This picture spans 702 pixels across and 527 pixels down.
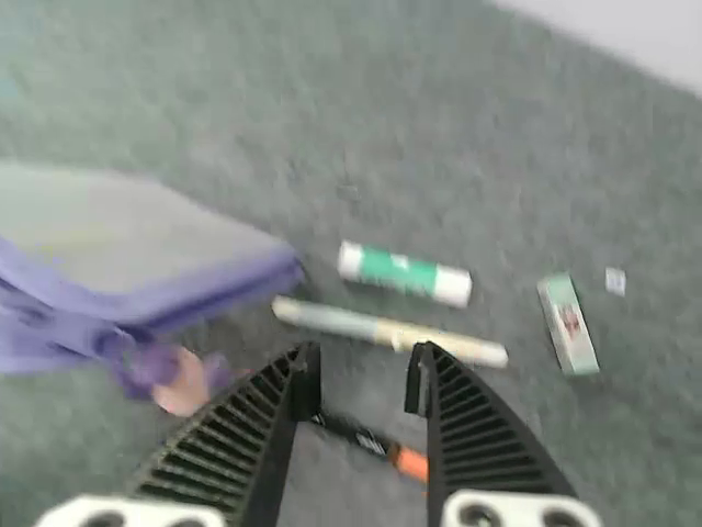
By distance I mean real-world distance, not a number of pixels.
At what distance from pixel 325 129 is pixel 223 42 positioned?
0.362ft

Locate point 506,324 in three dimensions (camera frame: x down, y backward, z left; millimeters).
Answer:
(40, -311, -100)

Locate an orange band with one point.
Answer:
(412,463)

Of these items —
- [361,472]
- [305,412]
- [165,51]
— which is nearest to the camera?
[305,412]

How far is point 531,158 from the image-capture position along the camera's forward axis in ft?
1.139

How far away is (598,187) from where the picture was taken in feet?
1.112

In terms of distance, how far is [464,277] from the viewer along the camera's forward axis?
1.039 feet

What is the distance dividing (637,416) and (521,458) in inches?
10.05

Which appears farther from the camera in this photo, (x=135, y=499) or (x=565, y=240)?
(x=565, y=240)

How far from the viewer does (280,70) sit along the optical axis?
37.4 cm

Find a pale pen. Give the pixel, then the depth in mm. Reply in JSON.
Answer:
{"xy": [389, 331], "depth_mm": 309}

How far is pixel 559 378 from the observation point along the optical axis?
300 mm

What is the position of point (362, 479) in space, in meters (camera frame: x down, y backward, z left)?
(0.125, -0.284, -0.010)

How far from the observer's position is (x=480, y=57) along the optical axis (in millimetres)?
374

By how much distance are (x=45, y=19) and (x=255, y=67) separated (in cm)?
17.6

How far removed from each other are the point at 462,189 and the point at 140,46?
10.51 inches

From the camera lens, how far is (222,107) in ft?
1.199

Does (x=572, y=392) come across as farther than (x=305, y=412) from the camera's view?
Yes

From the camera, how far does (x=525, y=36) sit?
14.96 inches

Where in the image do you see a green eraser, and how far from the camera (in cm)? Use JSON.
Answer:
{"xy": [567, 323], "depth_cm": 30.8}
